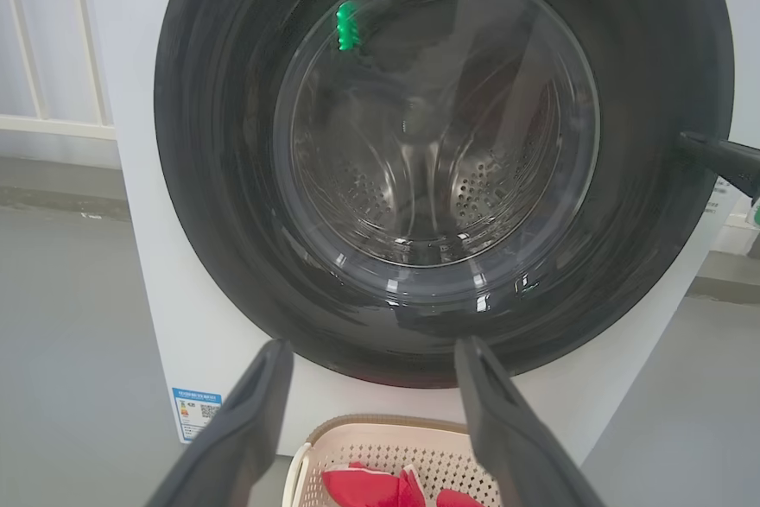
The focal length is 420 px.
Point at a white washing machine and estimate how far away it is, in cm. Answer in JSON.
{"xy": [144, 235], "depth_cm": 44.9}
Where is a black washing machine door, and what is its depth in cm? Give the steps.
Position in the image: (236, 194)
Endpoints: (167, 183), (712, 183)
Size in the image = 712 - 167 = 545 px
Physical size: about 47.9 cm
Depth = focal length * physical size / size in the image = 420 * 47.9 / 545 = 36.9 cm
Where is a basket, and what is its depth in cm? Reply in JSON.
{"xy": [373, 423], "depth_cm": 56.9}
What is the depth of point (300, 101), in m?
0.391
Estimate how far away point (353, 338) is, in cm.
46.8
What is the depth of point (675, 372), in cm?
97.6
